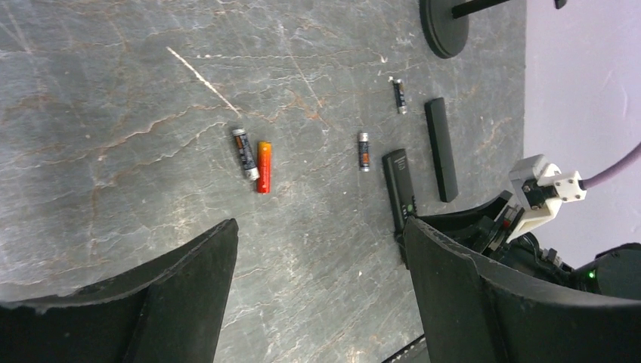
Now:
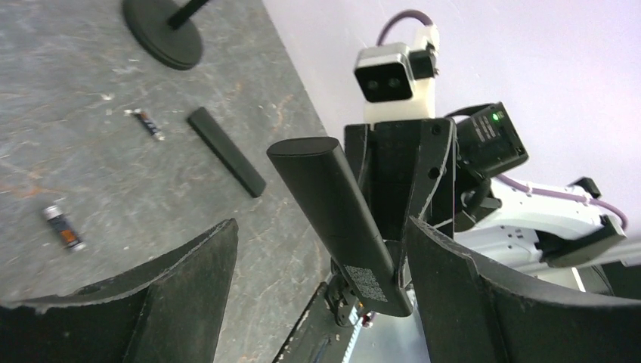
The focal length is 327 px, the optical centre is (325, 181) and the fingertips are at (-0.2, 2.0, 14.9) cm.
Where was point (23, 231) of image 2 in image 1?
[299, 143]
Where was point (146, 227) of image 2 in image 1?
[363, 183]
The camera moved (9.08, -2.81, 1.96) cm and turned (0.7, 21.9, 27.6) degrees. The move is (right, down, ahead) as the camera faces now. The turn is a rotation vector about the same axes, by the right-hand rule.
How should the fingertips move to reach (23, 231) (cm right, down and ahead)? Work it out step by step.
In image 1: (299, 143)
Lens distortion: small
With the camera's turn undone = (299, 143) rotated by (-0.7, -21.9, -27.6) degrees = (151, 193)
Disparity in x = 151 - 23 = 128 px
Pixels from centre = 151 - 325 = -174 px
Depth = (focal length · move right - pixels from centre · move ahead) / disparity = (327 · 9.08 - (-174) · 1.96) / 128 = (2969.16 - (-341.04)) / 128 = 3310.2 / 128 = 25.9 cm
Right of the camera ≈ -24.2 cm
Down from the camera ≈ 4.0 cm
From the fingertips = (right, down, depth) - fingertips = (-24.2, 4.0, 25.9) - (-0.2, 2.0, 14.9) = (-24.0, 2.0, 11.0) cm
Would closing now pinch that exact spot? no
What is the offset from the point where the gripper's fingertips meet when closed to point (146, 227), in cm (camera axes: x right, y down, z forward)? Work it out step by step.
In image 1: (363, 183)
Lens distortion: small
With the camera's turn undone = (363, 183) rotated by (-0.7, -21.9, -27.6) degrees = (238, 199)
Disparity in x = 238 - 146 = 92 px
Pixels from centre = 238 - 325 = -87 px
Depth = (focal length · move right - pixels from centre · move ahead) / disparity = (327 · 9.08 - (-87) · 1.96) / 92 = (2969.16 - (-170.52)) / 92 = 3139.68 / 92 = 34.1 cm
Right of the camera ≈ -18.9 cm
Down from the camera ≈ 4.8 cm
From the fingertips = (right, down, depth) - fingertips = (-18.9, 4.8, 34.1) - (-0.2, 2.0, 14.9) = (-18.7, 2.8, 19.2) cm
Would closing now pinch that exact spot? no
